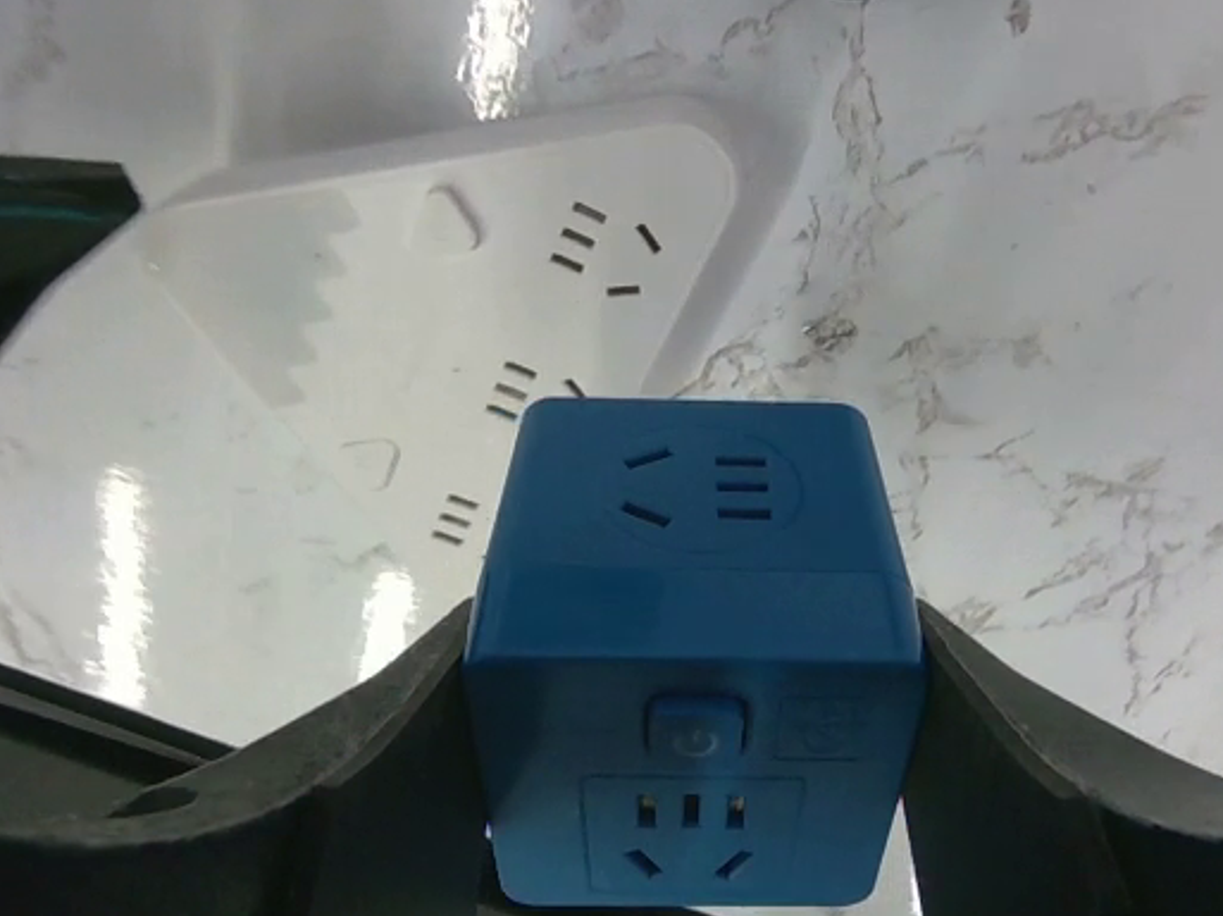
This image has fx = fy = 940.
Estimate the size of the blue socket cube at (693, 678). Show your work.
True size ≈ 8.0 cm
Edges: (690, 907), (697, 402)
Size in pixels = √((697 - 690)² + (907 - 402)²) = 505 px
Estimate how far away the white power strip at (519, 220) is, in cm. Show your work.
True size ≈ 11.8 cm
Edges: (289, 422), (655, 102)
Size in pixels = √((655 - 289)² + (422 - 102)²) = 486 px
Depth = focal length · true size / size in pixels = 940 · 11.8 / 486 = 22.8 cm
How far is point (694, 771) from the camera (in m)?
0.127
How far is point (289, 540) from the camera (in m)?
0.300
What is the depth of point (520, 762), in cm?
12.5
